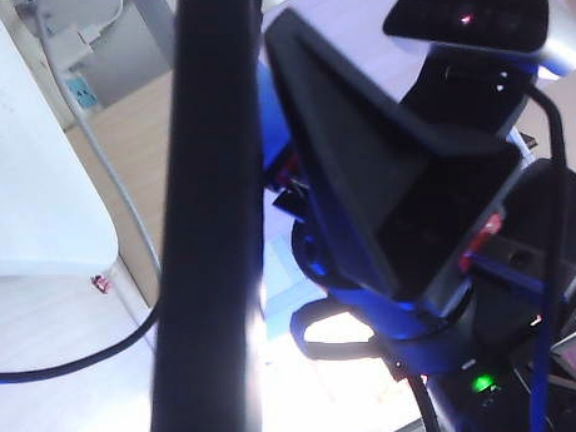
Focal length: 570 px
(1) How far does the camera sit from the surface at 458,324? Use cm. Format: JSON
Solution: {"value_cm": 24.9}
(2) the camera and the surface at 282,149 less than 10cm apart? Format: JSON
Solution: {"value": false}
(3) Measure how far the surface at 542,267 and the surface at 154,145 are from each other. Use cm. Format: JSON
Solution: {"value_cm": 45.9}
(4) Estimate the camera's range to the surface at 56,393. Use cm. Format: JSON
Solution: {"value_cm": 35.1}
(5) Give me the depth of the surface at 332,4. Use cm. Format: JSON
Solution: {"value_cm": 54.5}
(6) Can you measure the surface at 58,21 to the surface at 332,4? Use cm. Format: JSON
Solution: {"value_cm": 28.6}
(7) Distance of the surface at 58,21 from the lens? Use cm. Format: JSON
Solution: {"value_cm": 59.2}
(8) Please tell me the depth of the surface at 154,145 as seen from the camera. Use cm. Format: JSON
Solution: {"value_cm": 57.9}
